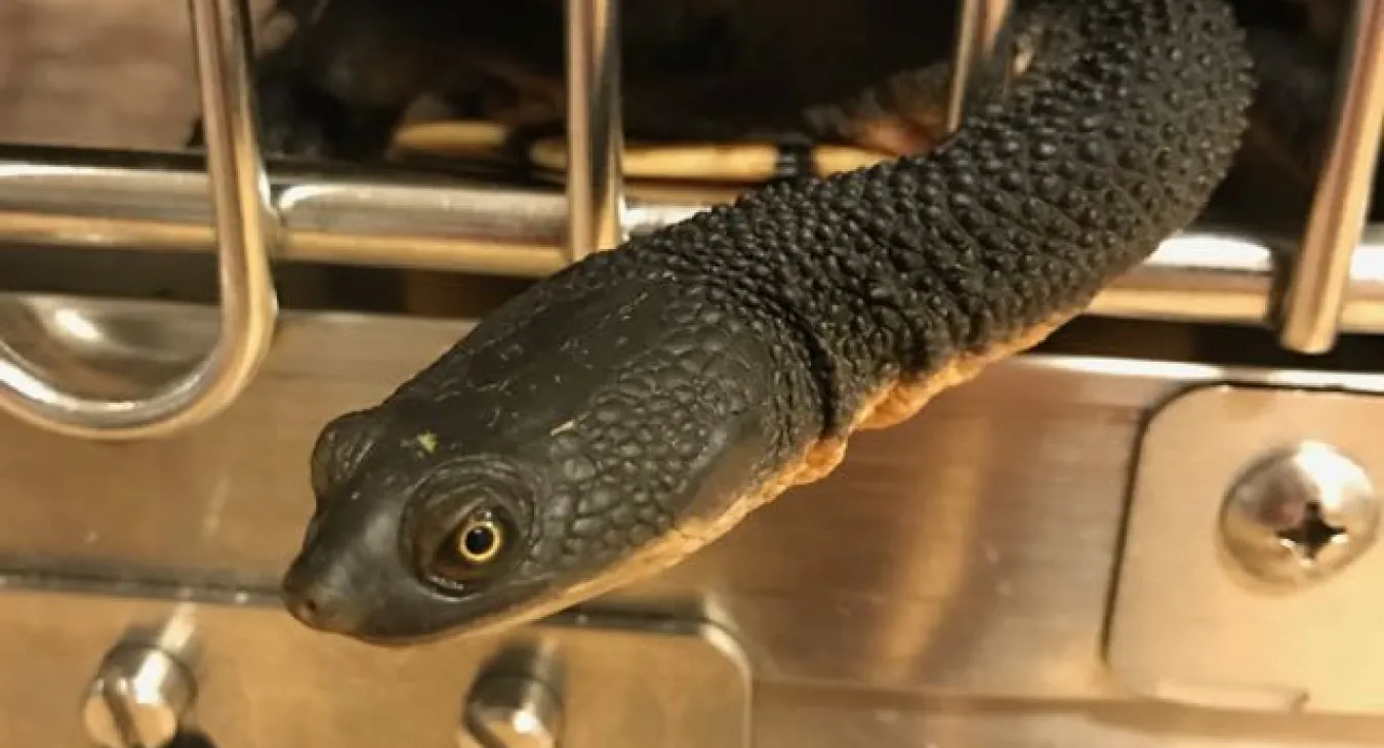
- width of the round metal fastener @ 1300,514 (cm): 1.2
